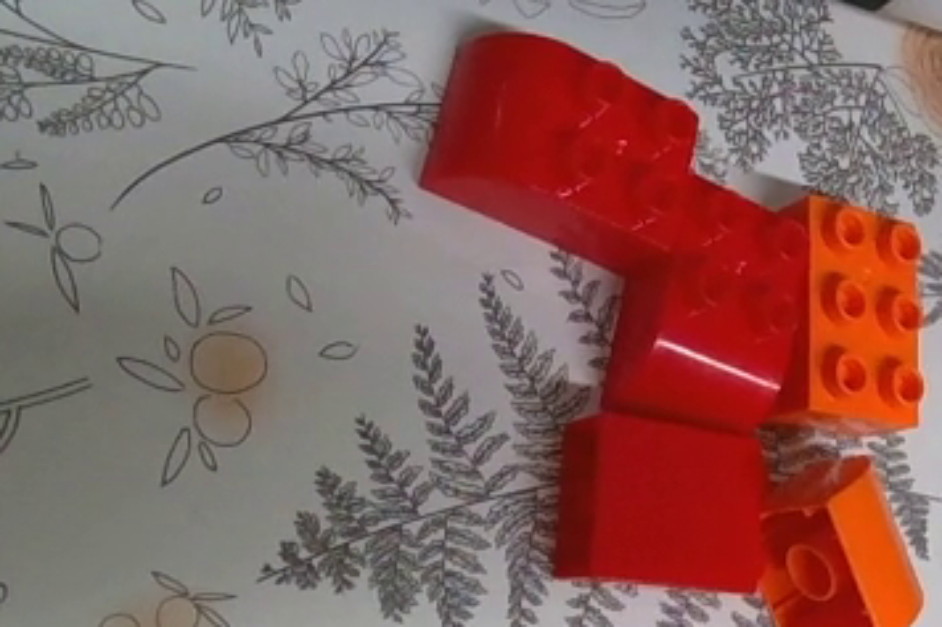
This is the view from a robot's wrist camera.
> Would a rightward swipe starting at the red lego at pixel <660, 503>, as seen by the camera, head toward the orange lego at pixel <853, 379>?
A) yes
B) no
A)
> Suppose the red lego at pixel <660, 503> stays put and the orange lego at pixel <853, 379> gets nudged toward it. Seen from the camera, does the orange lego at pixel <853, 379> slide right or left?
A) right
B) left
B)
